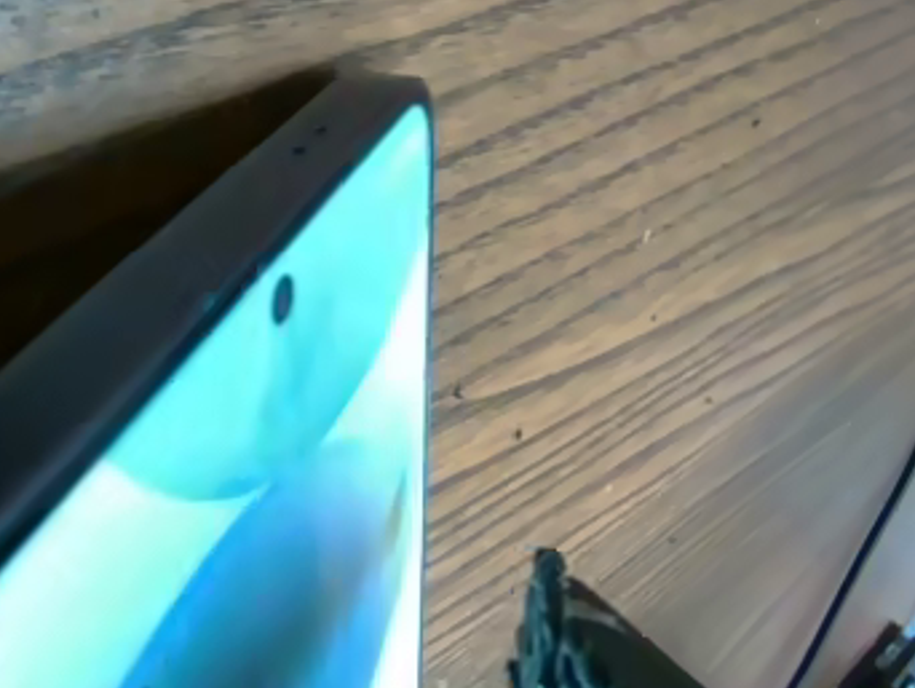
### sideways move needed to align with the smartphone near (108, 603) in meters?
Left by 0.015m

### Report the depth value at the smartphone near (108, 603).
A: 0.060m B: 0.016m C: 0.031m D: 0.116m
A

### Relative to the claw's center line in the wrist camera, how far up or down is the smartphone near (108, 603)?
A: down by 0.027m B: up by 0.027m
B

